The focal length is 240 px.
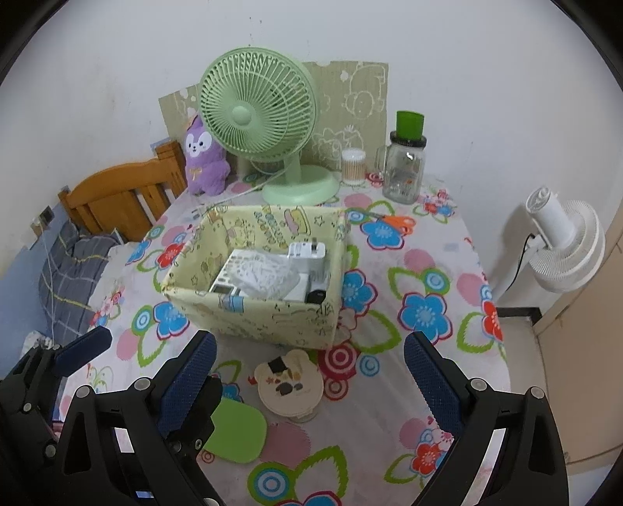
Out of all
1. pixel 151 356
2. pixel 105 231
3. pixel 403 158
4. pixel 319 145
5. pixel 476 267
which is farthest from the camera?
pixel 105 231

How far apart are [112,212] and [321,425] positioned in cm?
111.6

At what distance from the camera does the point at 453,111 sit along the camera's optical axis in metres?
0.405

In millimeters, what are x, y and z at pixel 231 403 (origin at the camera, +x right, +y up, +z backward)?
(-91, -160, -237)

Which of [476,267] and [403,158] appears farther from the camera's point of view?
[403,158]

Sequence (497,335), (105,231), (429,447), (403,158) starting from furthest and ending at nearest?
(105,231)
(403,158)
(497,335)
(429,447)

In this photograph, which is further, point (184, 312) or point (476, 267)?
point (476, 267)

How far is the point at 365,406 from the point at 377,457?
0.212 ft

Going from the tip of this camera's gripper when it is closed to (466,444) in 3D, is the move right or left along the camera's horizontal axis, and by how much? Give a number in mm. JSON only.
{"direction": "right", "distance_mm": 41}

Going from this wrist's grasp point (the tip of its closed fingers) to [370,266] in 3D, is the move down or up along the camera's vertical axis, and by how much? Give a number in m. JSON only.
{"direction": "up", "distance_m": 0.037}

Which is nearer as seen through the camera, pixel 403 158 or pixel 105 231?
pixel 403 158

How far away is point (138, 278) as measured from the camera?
1.305 ft

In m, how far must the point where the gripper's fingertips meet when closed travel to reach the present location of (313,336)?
0.129

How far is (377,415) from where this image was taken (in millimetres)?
223

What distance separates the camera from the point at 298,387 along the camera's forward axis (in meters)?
0.247

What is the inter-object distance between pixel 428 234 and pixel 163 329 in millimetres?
485

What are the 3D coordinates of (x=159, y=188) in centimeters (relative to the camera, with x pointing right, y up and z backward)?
(-51.9, 27.1, -68.0)

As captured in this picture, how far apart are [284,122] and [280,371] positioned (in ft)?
1.130

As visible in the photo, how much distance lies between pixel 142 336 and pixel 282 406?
0.258 metres

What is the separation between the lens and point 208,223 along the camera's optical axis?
0.326 meters

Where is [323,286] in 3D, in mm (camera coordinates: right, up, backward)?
(20, -28, -339)

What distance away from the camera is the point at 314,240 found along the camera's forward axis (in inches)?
13.54

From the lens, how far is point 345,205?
1.570 feet

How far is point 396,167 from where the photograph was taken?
1.369ft

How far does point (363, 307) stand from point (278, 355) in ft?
0.425

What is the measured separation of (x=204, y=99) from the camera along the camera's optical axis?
31.2 cm

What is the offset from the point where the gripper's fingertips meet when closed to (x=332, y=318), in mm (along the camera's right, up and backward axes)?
(20, -13, -95)
